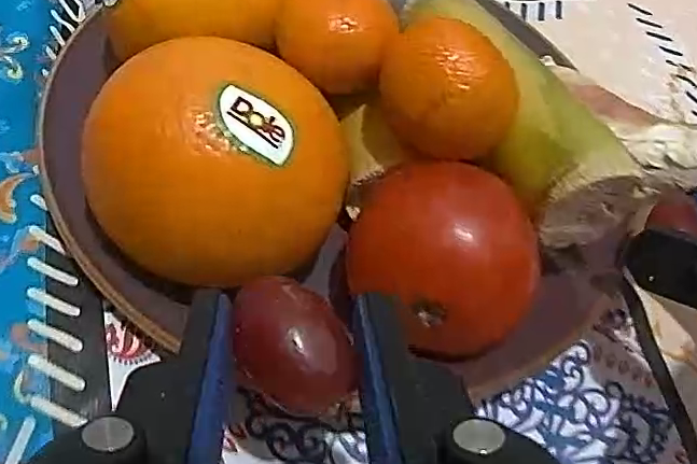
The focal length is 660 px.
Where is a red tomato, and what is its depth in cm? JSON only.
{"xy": [442, 237], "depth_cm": 14.6}
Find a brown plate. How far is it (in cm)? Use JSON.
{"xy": [154, 305], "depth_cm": 15.4}
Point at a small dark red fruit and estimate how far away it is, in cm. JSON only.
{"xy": [292, 343], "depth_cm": 12.5}
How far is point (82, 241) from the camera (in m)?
0.162
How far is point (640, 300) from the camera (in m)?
0.198
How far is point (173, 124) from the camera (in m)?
0.139
